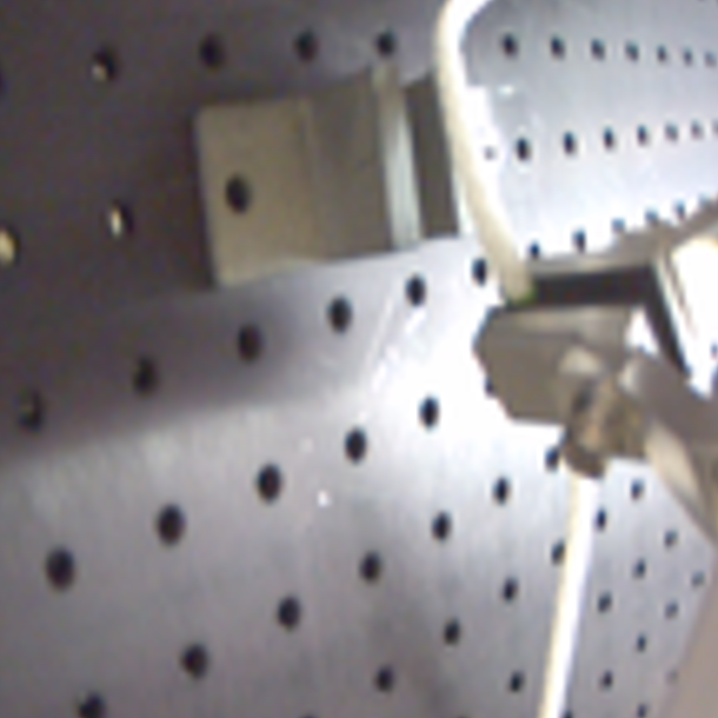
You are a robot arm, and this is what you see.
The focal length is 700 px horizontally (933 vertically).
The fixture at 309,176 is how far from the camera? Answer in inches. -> 6.2 inches
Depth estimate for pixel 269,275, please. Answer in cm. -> 15.1 centimeters
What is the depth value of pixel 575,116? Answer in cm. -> 22.2 centimeters
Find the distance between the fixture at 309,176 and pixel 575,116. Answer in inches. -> 4.3 inches
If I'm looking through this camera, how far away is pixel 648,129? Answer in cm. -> 25.0 centimeters
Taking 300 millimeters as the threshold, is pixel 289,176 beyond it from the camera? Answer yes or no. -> no
